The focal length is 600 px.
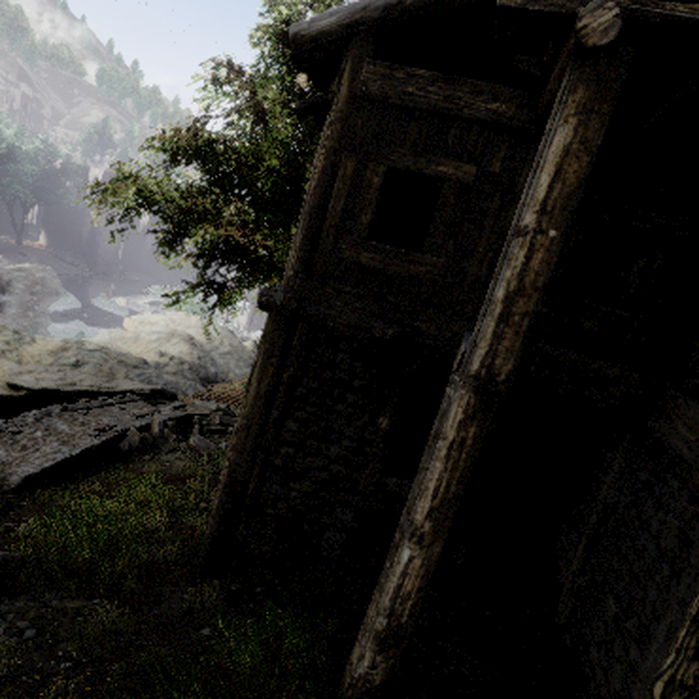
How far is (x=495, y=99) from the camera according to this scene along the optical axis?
712 cm

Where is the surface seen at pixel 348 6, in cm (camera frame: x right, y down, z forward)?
(-3, -403, 729)

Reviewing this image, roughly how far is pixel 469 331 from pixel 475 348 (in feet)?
6.76

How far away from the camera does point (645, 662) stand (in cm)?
507

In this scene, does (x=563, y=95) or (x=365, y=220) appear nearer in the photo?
(x=563, y=95)

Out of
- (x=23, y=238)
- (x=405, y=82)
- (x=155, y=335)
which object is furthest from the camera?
(x=23, y=238)

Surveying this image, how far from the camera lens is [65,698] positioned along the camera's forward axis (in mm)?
5617

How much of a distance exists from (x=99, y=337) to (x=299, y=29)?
22415 mm

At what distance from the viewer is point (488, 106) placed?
715 cm

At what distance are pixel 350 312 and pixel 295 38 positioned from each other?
11.0ft

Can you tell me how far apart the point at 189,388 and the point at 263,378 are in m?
16.0

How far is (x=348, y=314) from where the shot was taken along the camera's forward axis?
25.4 feet

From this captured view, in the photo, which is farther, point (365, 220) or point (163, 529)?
point (163, 529)

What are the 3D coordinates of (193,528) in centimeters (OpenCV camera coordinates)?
(-268, 305, 1007)

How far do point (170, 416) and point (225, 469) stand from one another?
8.72 metres

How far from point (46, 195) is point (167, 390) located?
168 ft

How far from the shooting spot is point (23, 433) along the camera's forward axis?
12677 mm

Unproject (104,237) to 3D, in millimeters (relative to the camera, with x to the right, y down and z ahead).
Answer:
(-29041, -13254, 70413)

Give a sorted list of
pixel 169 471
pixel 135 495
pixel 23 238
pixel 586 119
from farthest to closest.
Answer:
pixel 23 238 → pixel 169 471 → pixel 135 495 → pixel 586 119

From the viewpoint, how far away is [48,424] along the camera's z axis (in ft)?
44.2

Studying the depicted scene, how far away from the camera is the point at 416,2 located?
7.09m

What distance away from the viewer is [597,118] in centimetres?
470
